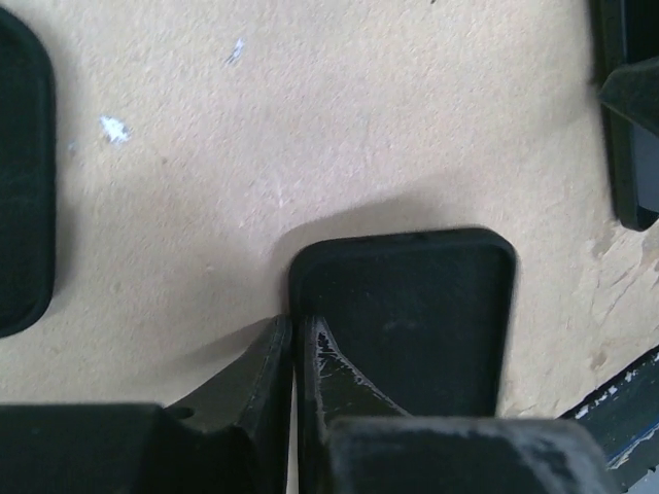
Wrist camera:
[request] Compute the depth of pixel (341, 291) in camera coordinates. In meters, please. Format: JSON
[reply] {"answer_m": 0.150}
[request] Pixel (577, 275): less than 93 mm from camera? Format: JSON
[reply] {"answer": false}
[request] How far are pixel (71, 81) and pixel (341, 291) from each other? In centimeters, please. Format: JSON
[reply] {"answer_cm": 9.7}
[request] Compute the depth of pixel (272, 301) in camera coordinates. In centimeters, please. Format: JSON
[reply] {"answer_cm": 14.6}
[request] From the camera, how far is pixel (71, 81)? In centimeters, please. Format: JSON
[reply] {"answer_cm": 10.1}
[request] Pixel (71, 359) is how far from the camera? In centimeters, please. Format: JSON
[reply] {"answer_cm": 12.4}
